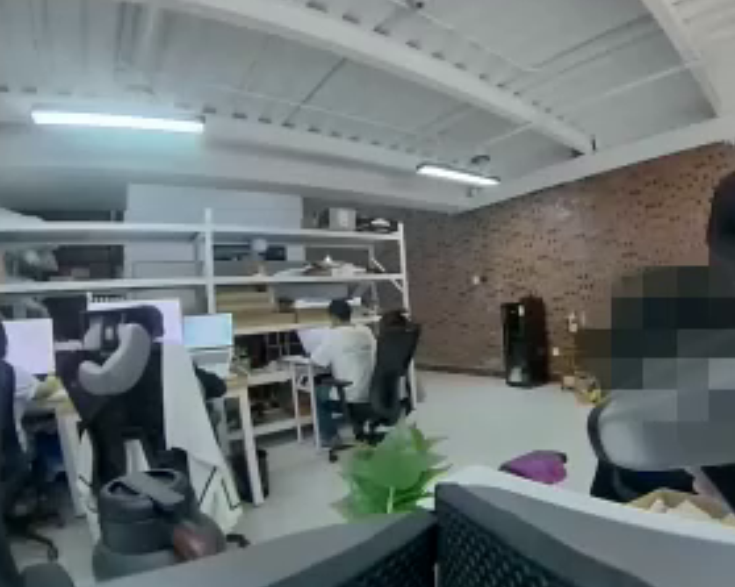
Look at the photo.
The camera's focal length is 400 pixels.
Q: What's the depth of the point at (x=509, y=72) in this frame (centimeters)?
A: Depth: 272.9 cm.
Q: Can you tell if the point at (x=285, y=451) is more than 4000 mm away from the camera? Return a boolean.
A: false
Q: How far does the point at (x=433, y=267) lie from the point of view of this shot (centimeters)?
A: Looks like 581.5 cm.
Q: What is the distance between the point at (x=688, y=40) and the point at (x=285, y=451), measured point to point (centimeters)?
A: About 403.6 cm apart.
